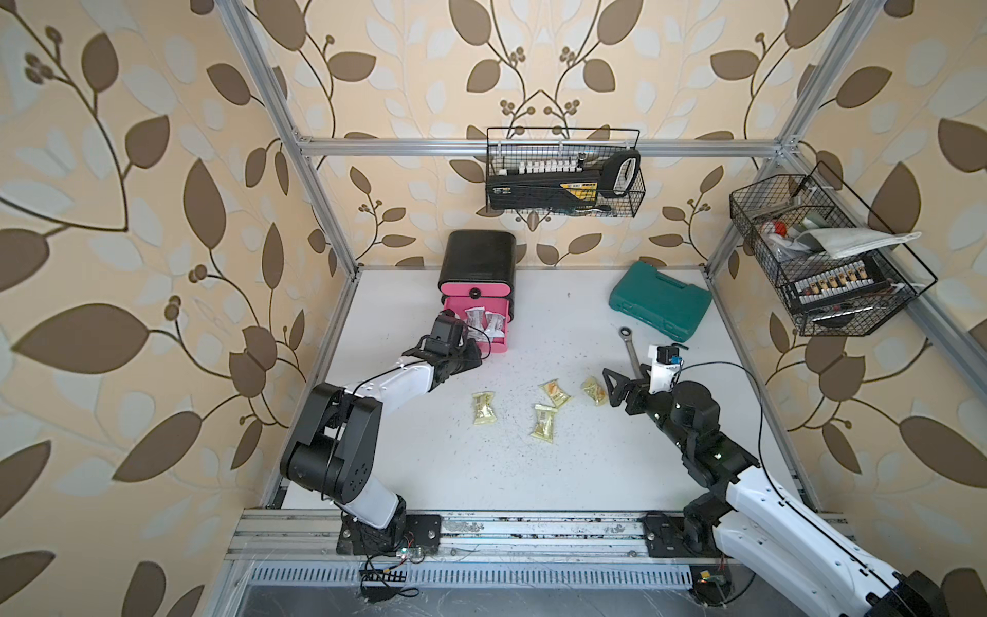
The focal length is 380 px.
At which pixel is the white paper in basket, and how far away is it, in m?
(844, 241), 0.638 m
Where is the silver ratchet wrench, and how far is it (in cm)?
(625, 332), 106.6 cm
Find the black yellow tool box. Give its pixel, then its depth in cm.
(561, 189), 84.2 cm
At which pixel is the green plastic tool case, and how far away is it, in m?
(675, 306), 1.092 m
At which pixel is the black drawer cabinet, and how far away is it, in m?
(483, 263), 1.013 m
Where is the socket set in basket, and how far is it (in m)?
(865, 275), 0.659 m
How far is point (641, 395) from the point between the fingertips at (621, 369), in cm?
10.8
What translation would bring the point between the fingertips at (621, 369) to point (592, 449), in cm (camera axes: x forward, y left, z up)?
5.7, 4.9, -19.2
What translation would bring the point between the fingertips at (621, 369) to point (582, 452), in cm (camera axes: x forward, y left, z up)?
5.4, 7.4, -19.8
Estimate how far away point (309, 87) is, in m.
0.85
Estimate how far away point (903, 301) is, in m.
0.62
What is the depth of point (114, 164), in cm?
53.0
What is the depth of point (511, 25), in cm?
75.4
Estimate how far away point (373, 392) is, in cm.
51.8
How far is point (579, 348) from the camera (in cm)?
103.8
